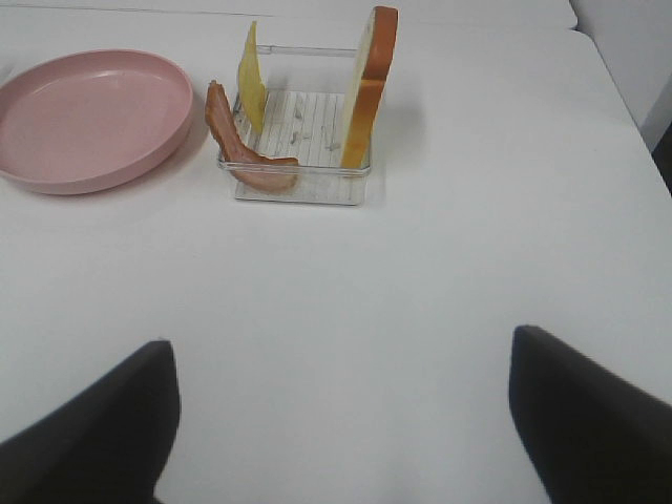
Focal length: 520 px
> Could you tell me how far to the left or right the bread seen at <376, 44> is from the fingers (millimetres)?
Looks like 40 millimetres right.
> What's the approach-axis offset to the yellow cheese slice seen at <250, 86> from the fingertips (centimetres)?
44.2 centimetres or so.
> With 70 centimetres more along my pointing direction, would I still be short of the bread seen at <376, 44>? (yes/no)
no
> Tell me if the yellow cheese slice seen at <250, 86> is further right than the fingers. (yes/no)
no
